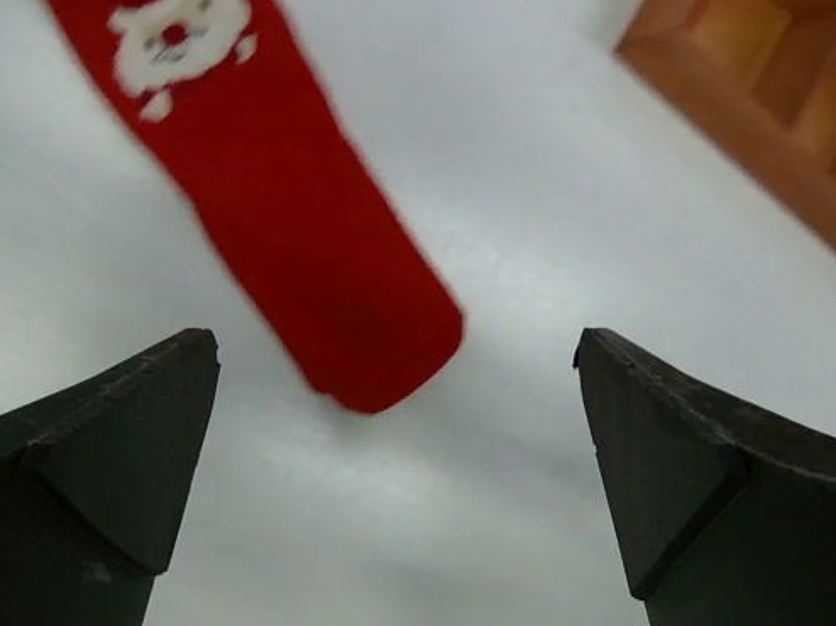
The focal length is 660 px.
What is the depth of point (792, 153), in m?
0.348
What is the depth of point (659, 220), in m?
0.379
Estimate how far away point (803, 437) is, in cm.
8.4
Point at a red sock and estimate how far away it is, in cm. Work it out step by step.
Pixel: (168, 14)
Opposite edges: (190, 199), (329, 106)
Size in pixels = sqrt((329 - 190)^2 + (199 - 106)^2) = 167 px
True size: about 7.5 cm
Depth = focal length * true size / size in pixels = 660 * 7.5 / 167 = 29.6 cm
